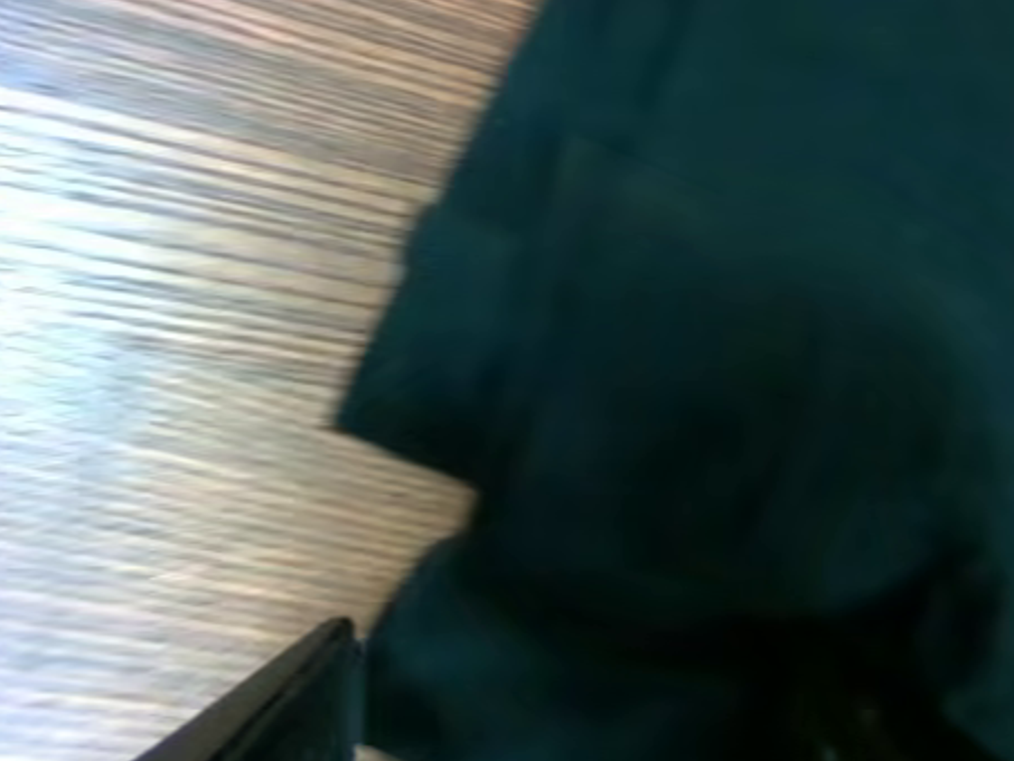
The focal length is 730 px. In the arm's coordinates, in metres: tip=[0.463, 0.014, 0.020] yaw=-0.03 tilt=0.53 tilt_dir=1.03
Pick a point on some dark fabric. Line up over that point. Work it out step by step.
Dark fabric: pixel (836, 336)
Spot straight below the gripper: (526, 593)
Offset right in the picture: about 0.060 m
Offset up in the picture: about 0.046 m
Picture right, in the arm's axes = (cos(yaw), sin(yaw)) = (cos(-0.03), sin(-0.03)) = (1.000, -0.030)
Picture up, in the arm's axes = (-sin(yaw), cos(yaw)) = (0.030, 1.000)
Move = offset right * picture right + offset up * picture up = 0.060 * (1.000, -0.030) + 0.046 * (0.030, 1.000) = (0.061, 0.044) m
Goal = tip + move = (0.463, 0.014) + (0.061, 0.044) = (0.524, 0.058) m
Length of the move = sqrt(0.061^2 + 0.044^2) = 0.075 m
Lined up before the move (within 0.02 m)? 0.075 >= 0.02, so no
